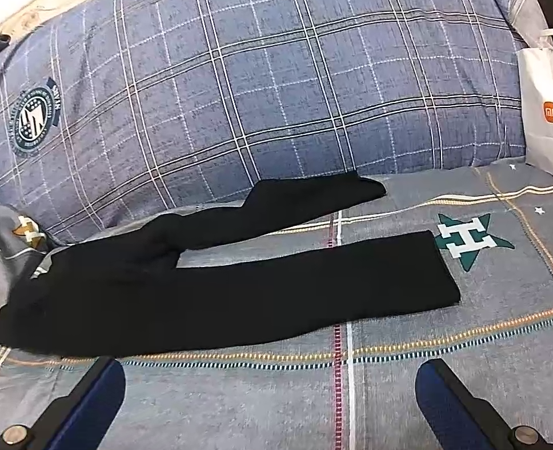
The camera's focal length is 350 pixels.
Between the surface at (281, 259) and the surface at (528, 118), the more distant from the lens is the surface at (528, 118).
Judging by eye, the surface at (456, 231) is 37.0 centimeters from the camera.
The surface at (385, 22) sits 48.9 centimeters from the camera.
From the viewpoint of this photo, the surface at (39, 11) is 67.0 centimeters away.
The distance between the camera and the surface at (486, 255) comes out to 32.5 centimeters.
